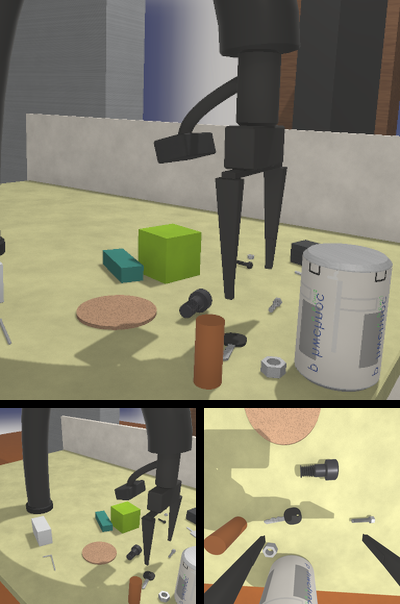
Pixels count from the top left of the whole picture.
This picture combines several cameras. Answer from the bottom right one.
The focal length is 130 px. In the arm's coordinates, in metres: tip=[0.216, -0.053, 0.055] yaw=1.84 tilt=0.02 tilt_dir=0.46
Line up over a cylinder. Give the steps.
Cylinder: pixel (225, 536)
Where the gripper would land: (310, 518)
Error right in the picture: about -0.098 m
Error up in the picture: about 0.000 m
Picture right, in the arm's axes = (cos(yaw), sin(yaw)) = (cos(1.84), sin(1.84)) = (-0.266, 0.964)
Picture up, in the arm's axes = (-sin(yaw), cos(yaw)) = (-0.964, -0.266)
Move = error right * picture right + error up * picture up = -0.098 * (-0.266, 0.964) + 0.000 * (-0.964, -0.266) = (0.026, -0.094) m
New position = tip + move = (0.216, -0.053) + (0.026, -0.094) = (0.242, -0.147) m
Length of the move = sqrt(0.026^2 + (-0.094)^2) = 0.098 m
Lined up to begin with (within 0.02 m)? 0.098 >= 0.02, so no
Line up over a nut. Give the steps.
Nut: pixel (269, 552)
Where the gripper would land: (310, 518)
Error right in the picture: about -0.065 m
Error up in the picture: about -0.056 m
Picture right, in the arm's axes = (cos(yaw), sin(yaw)) = (cos(1.84), sin(1.84)) = (-0.266, 0.964)
Picture up, in the arm's axes = (-sin(yaw), cos(yaw)) = (-0.964, -0.266)
Move = error right * picture right + error up * picture up = -0.065 * (-0.266, 0.964) + (-0.056) * (-0.964, -0.266) = (0.071, -0.048) m
New position = tip + move = (0.216, -0.053) + (0.071, -0.048) = (0.287, -0.101) m
Length of the move = sqrt(0.071^2 + (-0.048)^2) = 0.086 m
Lined up to begin with (within 0.02 m)? 0.086 >= 0.02, so no
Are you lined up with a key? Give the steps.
Key: pixel (287, 517)
Where the gripper would land: (310, 518)
Error right in the picture: about -0.033 m
Error up in the picture: about 0.003 m
Picture right, in the arm's axes = (cos(yaw), sin(yaw)) = (cos(1.84), sin(1.84)) = (-0.266, 0.964)
Picture up, in the arm's axes = (-sin(yaw), cos(yaw)) = (-0.964, -0.266)
Move = error right * picture right + error up * picture up = -0.033 * (-0.266, 0.964) + 0.003 * (-0.964, -0.266) = (0.006, -0.033) m
New position = tip + move = (0.216, -0.053) + (0.006, -0.033) = (0.222, -0.086) m
Length of the move = sqrt(0.006^2 + (-0.033)^2) = 0.034 m
Lined up (within 0.02 m)? 0.034 >= 0.02, so no
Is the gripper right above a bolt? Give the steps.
Bolt: pixel (322, 470)
Where the gripper would land: (310, 518)
Error right in the picture: about 0.013 m
Error up in the picture: about 0.068 m
Picture right, in the arm's axes = (cos(yaw), sin(yaw)) = (cos(1.84), sin(1.84)) = (-0.266, 0.964)
Picture up, in the arm's axes = (-sin(yaw), cos(yaw)) = (-0.964, -0.266)
Move = error right * picture right + error up * picture up = 0.013 * (-0.266, 0.964) + 0.068 * (-0.964, -0.266) = (-0.069, -0.006) m
New position = tip + move = (0.216, -0.053) + (-0.069, -0.006) = (0.147, -0.059) m
Length of the move = sqrt((-0.069)^2 + (-0.006)^2) = 0.069 m
Lined up (within 0.02 m)? 0.069 >= 0.02, so no
